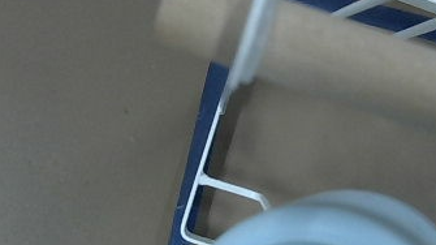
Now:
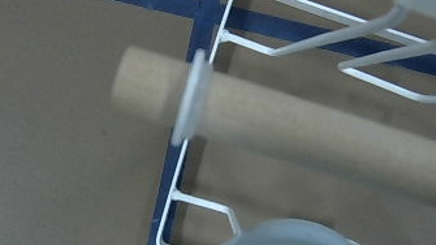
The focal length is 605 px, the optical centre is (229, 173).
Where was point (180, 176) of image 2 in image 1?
[208, 159]
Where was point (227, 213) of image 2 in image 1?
[258, 199]
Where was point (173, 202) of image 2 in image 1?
[200, 187]
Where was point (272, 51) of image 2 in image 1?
hidden
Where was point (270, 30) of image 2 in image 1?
[310, 0]
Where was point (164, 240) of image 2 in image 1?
[189, 229]
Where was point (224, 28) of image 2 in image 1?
out of view
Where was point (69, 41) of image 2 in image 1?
[91, 11]
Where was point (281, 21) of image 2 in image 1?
out of view
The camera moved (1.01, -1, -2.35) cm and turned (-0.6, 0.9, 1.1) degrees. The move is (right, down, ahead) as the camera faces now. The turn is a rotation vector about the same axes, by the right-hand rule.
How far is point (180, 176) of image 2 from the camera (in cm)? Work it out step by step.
Same point in image 1: (208, 159)
Lens distortion: small
Corrected for the turn = (208, 159) rotated by (0.6, -0.9, -1.1) degrees = (198, 153)
Disparity in y = 153 − 176 = -23 px
Pixels from centre = 153 − 173 = -20 px
Depth = (focal length × move down − pixels from centre × move ahead) / disparity = (605 × (-1) − (-20) × (-2.35)) / (-23) = (-605 − 47) / (-23) = -652 / (-23) = 28.3 cm
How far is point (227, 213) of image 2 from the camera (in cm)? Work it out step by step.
Same point in image 1: (258, 199)
Lens distortion: small
Corrected for the turn = (258, 199) rotated by (0.6, -0.9, -1.1) degrees = (249, 192)
Disparity in x = 249 − 227 = 22 px
Pixels from centre = 249 − 229 = 20 px
Depth = (focal length × move right − pixels from centre × move ahead) / disparity = (605 × 1.01 − 20 × (-2.35)) / 22 = (611.05 − (-47)) / 22 = 658.05 / 22 = 29.9 cm
